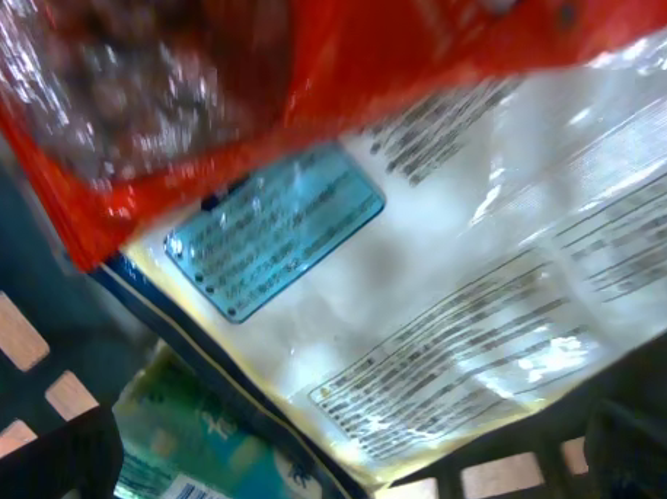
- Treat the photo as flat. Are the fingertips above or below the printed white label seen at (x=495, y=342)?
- Below.
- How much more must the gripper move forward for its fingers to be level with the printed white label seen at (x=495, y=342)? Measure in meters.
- 0.04 meters.
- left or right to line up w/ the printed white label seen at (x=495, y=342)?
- Right.
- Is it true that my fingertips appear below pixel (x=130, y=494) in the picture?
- No.
